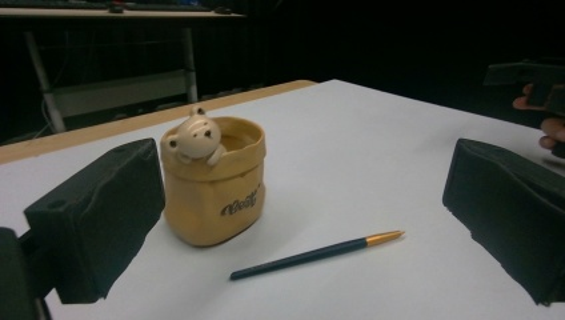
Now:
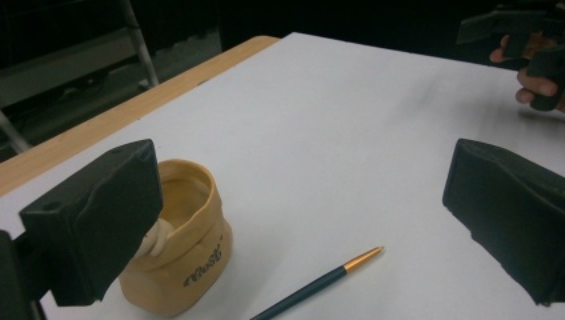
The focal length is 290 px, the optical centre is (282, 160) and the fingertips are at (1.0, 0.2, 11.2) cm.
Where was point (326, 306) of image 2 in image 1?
[345, 267]
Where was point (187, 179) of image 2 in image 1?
[238, 136]
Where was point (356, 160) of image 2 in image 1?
[382, 170]
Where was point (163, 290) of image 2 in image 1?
[204, 210]
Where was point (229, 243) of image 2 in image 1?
[263, 199]
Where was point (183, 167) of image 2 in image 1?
[237, 123]
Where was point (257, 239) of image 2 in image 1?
[286, 209]
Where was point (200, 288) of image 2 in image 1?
[232, 226]
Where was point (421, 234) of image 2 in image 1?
[440, 230]
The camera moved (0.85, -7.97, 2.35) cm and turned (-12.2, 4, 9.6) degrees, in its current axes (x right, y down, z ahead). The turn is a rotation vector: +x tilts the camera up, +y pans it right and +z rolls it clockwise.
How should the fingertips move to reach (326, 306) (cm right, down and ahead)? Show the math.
In image 1: (345, 267)
Lens distortion: small
Without the rotation = (345, 267) rotated by (12.2, -4, -9.6) degrees = (332, 191)
Parallax in y = 191 - 306 = -115 px
Pixels from centre = 191 - 160 = 31 px
Depth = (focal length × move down - pixels from centre × move ahead) / parallax = (290 × (-7.97) - 31 × 2.35) / (-115) = (-2311.3 - 72.85) / (-115) = -2384.15 / (-115) = 20.7 cm
Right of the camera = (x - centre x) × depth / focal length = (326 - 282) × 20.7 / 290 = 3.1 cm
Down from the camera = (y - centre y) × depth / focal length = (306 - 160) × 20.7 / 290 = 10.4 cm
Offset = (right, down, depth) - fingertips = (3.1, 10.4, 20.7) - (1.0, 0.2, 11.2) = (2.1, 10.2, 9.5) cm
Is that point where the fingertips would close? no
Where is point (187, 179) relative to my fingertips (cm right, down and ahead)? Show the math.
In image 1: (238, 136)
Lens distortion: small
Without the rotation = (238, 136) rotated by (12.2, -4, -9.6) degrees = (206, 81)
Parallax in y = 81 - 179 = -98 px
Pixels from centre = 81 - 160 = -79 px
Depth = (focal length × move down - pixels from centre × move ahead) / parallax = (290 × (-7.97) - (-79) × 2.35) / (-98) = (-2311.3 - (-185.65)) / (-98) = -2125.65 / (-98) = 21.7 cm
Right of the camera = (x - centre x) × depth / focal length = (187 - 282) × 21.7 / 290 = -7.1 cm
Down from the camera = (y - centre y) × depth / focal length = (179 - 160) × 21.7 / 290 = 1.4 cm
Offset = (right, down, depth) - fingertips = (-7.1, 1.4, 21.7) - (1.0, 0.2, 11.2) = (-8.1, 1.2, 10.5) cm
Is that point where the fingertips would close? no
